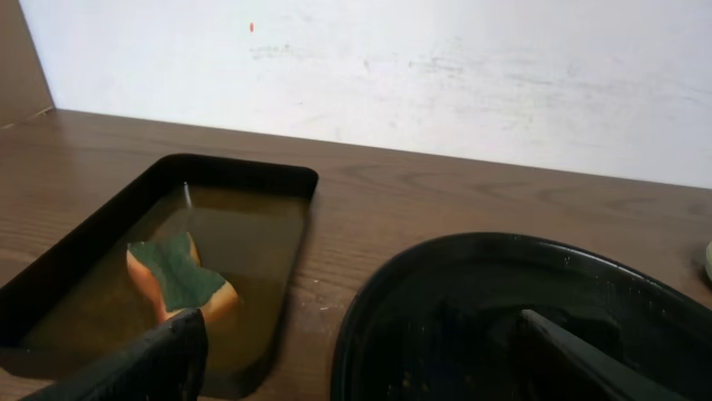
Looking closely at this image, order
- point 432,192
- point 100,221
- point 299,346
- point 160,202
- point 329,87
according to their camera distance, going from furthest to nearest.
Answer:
point 329,87 → point 432,192 → point 160,202 → point 100,221 → point 299,346

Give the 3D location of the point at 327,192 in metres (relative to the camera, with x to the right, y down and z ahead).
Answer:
(-0.040, -0.012, 0.471)

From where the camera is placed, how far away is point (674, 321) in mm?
332

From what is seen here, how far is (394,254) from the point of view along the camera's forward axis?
0.379 metres

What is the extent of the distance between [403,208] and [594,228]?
250mm

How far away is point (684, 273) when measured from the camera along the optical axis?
40.2 cm

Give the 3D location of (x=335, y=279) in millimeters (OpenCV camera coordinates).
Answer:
(-22, 73, 340)

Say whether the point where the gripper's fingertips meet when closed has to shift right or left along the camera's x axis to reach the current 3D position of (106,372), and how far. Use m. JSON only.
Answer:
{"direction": "left", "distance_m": 0.043}

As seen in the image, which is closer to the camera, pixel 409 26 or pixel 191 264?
pixel 191 264

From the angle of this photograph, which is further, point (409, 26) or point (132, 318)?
point (409, 26)

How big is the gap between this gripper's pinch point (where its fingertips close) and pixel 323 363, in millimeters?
191

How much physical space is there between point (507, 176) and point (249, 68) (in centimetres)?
43.4

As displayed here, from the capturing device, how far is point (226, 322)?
28.3cm

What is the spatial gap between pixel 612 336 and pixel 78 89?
79.4 cm

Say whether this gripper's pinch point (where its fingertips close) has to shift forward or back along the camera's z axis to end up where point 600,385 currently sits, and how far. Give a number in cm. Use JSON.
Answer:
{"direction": "back", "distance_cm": 3.1}

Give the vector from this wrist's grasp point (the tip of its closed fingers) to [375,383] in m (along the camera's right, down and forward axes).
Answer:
(0.013, 0.093, 0.156)

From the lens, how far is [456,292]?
13.21 inches

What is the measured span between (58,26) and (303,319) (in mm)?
591

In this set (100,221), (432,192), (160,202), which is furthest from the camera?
(432,192)

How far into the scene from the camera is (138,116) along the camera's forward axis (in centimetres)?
60.6

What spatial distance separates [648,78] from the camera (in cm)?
53.2

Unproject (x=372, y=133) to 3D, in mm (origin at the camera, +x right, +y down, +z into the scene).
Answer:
(22, -112, 595)

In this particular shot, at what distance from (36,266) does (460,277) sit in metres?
0.348

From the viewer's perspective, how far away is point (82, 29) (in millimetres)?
536

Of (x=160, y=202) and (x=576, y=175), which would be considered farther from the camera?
(x=576, y=175)

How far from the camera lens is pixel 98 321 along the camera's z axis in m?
0.271

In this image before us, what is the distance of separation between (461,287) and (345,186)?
0.694ft
